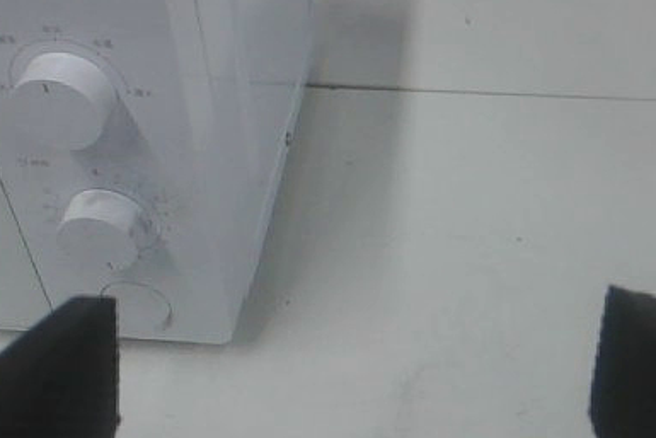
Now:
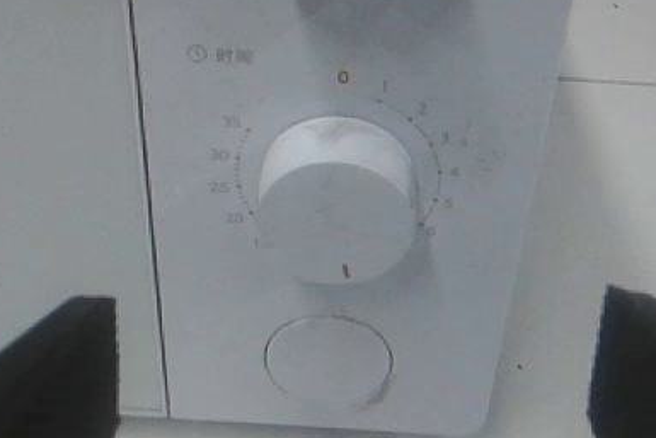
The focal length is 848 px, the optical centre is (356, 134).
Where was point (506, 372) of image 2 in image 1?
[277, 306]
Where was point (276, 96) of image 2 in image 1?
[66, 180]
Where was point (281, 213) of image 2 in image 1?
[69, 240]
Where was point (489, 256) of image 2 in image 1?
[199, 253]
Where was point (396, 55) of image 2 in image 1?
[117, 162]
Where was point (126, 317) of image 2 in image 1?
[23, 282]
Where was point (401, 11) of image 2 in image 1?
[112, 144]
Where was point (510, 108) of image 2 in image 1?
[182, 185]
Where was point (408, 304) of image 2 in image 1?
[166, 276]
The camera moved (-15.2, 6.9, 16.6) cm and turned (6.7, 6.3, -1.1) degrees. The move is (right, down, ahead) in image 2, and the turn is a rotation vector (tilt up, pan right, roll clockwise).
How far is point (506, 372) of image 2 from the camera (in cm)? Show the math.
Match in image 1: (277, 306)
Lens distortion: small
With the camera's turn undone = (277, 306) rotated by (-6.7, -6.3, 1.1) degrees = (173, 414)
Shift in x = 173 - 506 = -333 px
Pixels from centre = 173 - 356 = -183 px
Depth = (focal length × move right - pixels from centre × move ahead) / shift = (848 × (-15.2) - (-183) × 16.6) / (-333) = (-12889.6 - (-3037.8)) / (-333) = -9851.8 / (-333) = 29.6 cm
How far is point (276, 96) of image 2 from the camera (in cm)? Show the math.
Match in image 1: (66, 180)
Lens distortion: small
With the camera's turn undone = (66, 180) rotated by (-6.7, -6.3, 1.1) degrees = (-49, 278)
Shift in x = -49 - 276 = -325 px
Pixels from centre = -49 - 356 = -405 px
Depth = (focal length × move right - pixels from centre × move ahead) / shift = (848 × (-15.2) - (-405) × 16.6) / (-325) = (-12889.6 - (-6723)) / (-325) = -6166.6 / (-325) = 19.0 cm
